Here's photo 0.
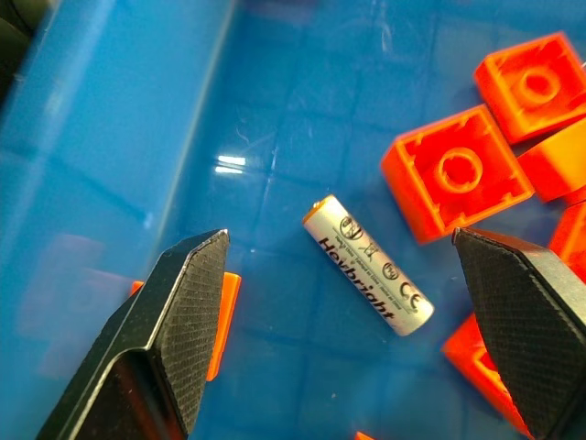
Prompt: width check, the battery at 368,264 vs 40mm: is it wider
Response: no

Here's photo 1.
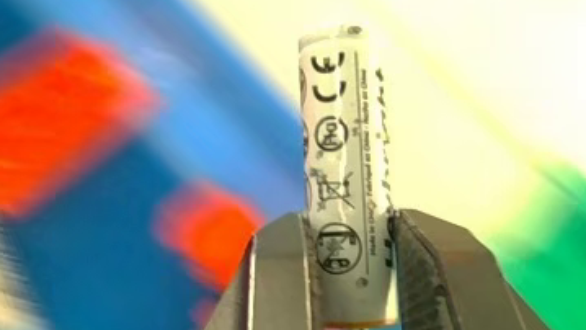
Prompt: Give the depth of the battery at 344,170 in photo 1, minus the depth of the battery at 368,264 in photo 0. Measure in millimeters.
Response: -23

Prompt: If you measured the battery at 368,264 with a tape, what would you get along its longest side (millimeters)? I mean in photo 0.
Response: 54

